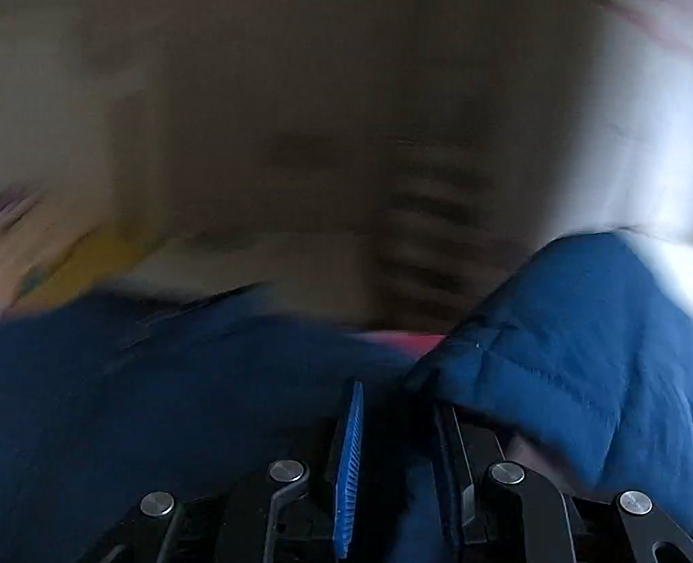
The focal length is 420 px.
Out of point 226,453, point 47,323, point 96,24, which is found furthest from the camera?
point 96,24

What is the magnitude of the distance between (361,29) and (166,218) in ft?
2.171

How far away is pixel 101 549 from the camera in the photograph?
0.184 ft

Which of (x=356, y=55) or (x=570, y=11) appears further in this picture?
(x=356, y=55)

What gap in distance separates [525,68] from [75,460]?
720mm

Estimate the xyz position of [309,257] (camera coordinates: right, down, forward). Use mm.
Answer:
(-81, -52, 899)

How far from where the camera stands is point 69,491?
0.175 meters

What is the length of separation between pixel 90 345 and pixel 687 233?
803 mm

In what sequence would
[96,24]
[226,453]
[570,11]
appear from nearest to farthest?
[226,453] < [570,11] < [96,24]

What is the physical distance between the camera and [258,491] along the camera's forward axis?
72 millimetres

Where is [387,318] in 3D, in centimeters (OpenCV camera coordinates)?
(6.8, 6.2, 70.1)

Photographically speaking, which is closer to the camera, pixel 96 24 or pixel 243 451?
pixel 243 451

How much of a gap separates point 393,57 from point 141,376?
2.861ft

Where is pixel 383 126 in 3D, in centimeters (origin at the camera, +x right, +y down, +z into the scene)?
(8.3, -36.8, 94.2)

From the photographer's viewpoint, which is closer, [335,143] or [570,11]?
[570,11]

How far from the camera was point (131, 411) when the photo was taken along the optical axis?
0.772 feet

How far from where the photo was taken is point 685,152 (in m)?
0.459

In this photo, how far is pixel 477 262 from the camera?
0.693m

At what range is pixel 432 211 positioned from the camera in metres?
0.721

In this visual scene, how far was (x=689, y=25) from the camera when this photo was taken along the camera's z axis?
365mm

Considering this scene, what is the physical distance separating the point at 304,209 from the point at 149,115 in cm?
46.8

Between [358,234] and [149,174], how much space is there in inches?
21.90

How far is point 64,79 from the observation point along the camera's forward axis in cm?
83.4
